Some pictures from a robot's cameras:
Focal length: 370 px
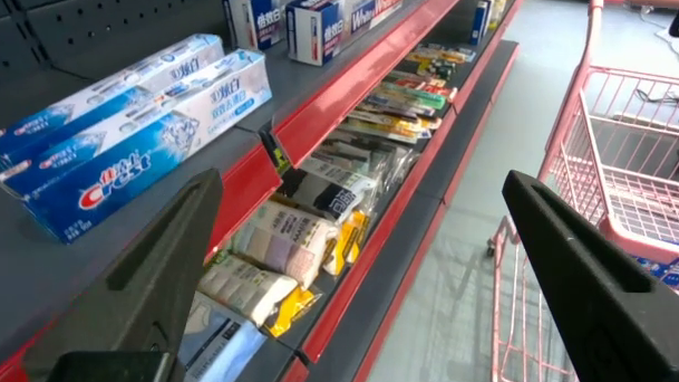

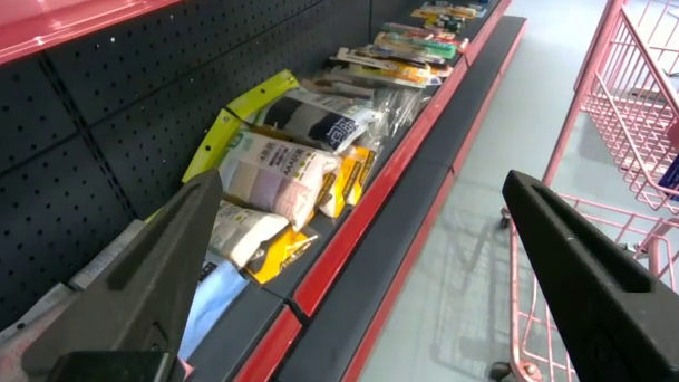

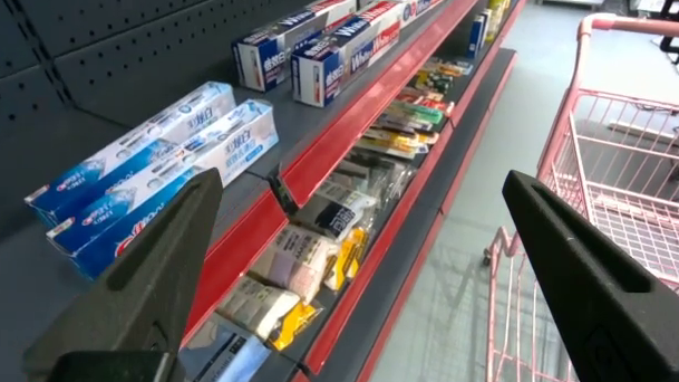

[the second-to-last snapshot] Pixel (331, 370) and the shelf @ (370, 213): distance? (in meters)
0.398 metres
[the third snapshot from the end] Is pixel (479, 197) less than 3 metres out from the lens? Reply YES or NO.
YES
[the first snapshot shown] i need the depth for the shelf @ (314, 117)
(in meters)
0.346 metres
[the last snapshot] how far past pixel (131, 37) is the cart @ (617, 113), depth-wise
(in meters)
1.703 metres
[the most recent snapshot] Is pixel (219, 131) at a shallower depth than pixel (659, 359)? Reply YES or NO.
NO
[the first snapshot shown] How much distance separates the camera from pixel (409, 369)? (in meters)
1.064 metres
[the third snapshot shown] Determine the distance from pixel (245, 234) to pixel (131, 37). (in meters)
0.376 metres
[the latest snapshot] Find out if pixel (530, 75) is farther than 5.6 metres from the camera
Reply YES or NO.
NO
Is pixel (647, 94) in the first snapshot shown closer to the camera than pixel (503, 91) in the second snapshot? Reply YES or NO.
NO
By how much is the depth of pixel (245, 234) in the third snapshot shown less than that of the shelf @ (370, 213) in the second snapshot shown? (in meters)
0.324 metres
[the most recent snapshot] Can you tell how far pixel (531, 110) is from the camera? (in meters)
2.194 metres
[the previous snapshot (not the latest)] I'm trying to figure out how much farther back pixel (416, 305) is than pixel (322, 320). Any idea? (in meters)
0.160 metres
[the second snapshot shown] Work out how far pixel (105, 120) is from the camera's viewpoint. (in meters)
0.507 metres
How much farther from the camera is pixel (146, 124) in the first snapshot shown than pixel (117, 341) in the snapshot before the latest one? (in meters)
0.178 metres
